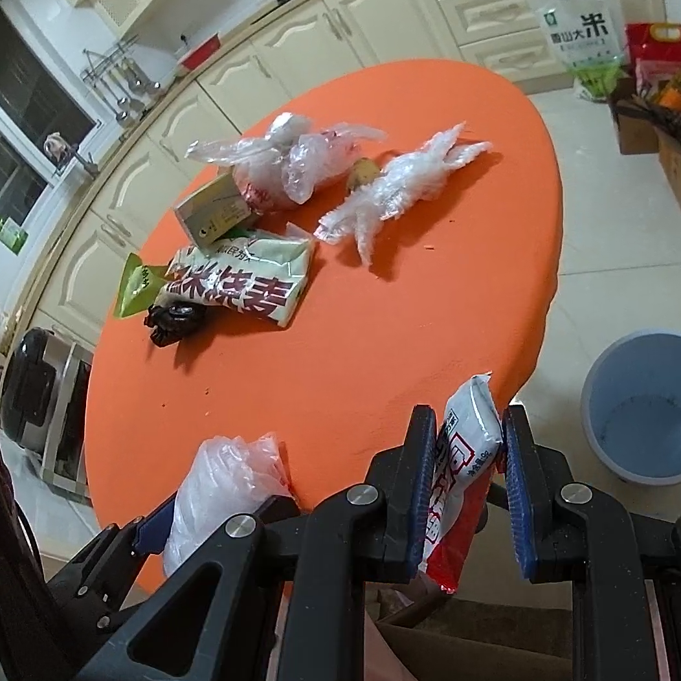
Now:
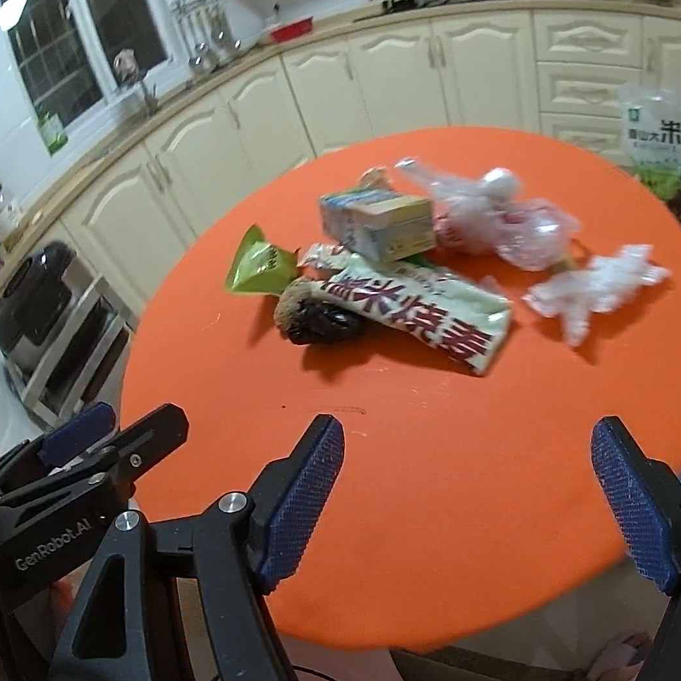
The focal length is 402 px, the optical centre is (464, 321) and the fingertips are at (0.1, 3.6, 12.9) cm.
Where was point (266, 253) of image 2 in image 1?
[140, 274]
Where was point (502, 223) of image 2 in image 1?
[286, 166]
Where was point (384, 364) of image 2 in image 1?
[221, 342]
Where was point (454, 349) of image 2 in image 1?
[256, 309]
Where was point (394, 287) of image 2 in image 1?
[210, 267]
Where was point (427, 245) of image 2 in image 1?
[240, 215]
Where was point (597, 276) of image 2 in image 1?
[386, 180]
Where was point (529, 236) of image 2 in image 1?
[299, 169]
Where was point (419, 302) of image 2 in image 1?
[228, 273]
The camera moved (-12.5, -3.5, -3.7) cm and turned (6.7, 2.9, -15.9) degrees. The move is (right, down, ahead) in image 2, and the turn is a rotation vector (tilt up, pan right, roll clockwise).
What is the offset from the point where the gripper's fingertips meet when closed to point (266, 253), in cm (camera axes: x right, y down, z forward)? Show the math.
Match in image 1: (140, 274)
Lens distortion: too large to triangulate
Estimated depth ≈ 30.9 cm
Right of the camera ≈ -16.8 cm
Down from the camera ≈ -5.8 cm
From the fingertips = (right, down, depth) − fingertips = (-16.8, -5.8, 30.9) − (0.1, 3.6, 12.9) = (-16.9, -9.4, 18.0) cm
Between the fingers? no
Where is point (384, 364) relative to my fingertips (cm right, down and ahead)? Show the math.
Match in image 1: (221, 342)
Lens distortion: too large to triangulate
Estimated depth ≈ 26.6 cm
Right of the camera = (x − centre x) × depth / focal length = (384 − 464) × 26.6 / 402 = -5.3 cm
Down from the camera = (y − centre y) × depth / focal length = (364 − 321) × 26.6 / 402 = 2.8 cm
From the fingertips = (right, down, depth) − fingertips = (-5.3, 2.8, 26.6) − (0.1, 3.6, 12.9) = (-5.4, -0.8, 13.7) cm
Between the fingers? no
